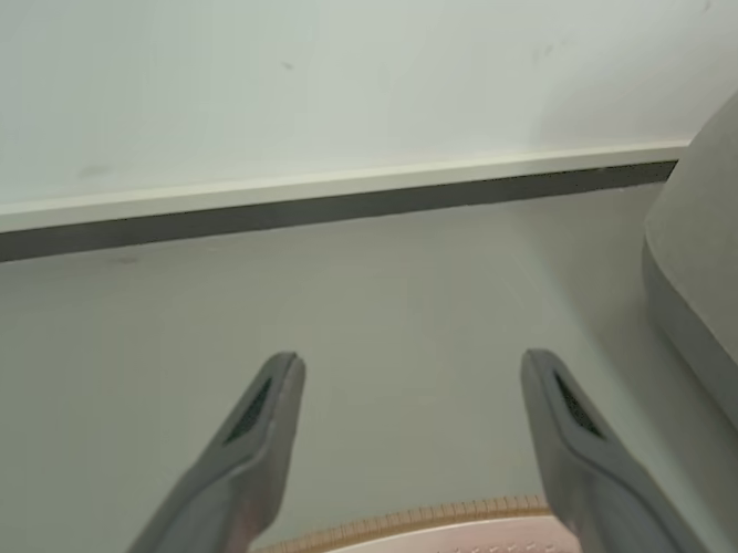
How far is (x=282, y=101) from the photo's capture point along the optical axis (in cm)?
56.9

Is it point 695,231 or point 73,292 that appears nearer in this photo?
point 695,231

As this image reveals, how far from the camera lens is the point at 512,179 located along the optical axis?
72.9 centimetres

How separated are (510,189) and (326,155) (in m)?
0.266

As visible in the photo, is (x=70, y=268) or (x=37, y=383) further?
(x=70, y=268)

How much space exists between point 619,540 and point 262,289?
1.864 ft

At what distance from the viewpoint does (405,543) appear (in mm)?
303

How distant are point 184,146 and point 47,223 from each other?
16.5 cm

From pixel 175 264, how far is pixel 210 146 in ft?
0.461

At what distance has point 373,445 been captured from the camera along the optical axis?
0.489 meters

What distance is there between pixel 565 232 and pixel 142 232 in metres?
0.531

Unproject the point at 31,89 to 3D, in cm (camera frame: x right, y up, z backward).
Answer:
(-29.6, 16.5, -49.8)

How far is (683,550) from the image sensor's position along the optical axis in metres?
0.060

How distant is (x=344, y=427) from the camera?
1.642ft

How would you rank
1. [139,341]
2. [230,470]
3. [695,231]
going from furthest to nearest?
[139,341] > [695,231] > [230,470]

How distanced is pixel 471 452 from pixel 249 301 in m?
0.287

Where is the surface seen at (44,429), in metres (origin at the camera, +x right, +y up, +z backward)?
(-0.287, -0.136, -0.479)

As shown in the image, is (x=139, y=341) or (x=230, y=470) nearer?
(x=230, y=470)

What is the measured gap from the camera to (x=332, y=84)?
1.875 ft

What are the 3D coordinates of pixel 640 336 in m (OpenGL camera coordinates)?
(0.316, -0.070, -0.604)

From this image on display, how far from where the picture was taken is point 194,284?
1.996 feet

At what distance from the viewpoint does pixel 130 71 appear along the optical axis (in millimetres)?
510

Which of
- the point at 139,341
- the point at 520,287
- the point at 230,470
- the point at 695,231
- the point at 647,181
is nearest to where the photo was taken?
the point at 230,470
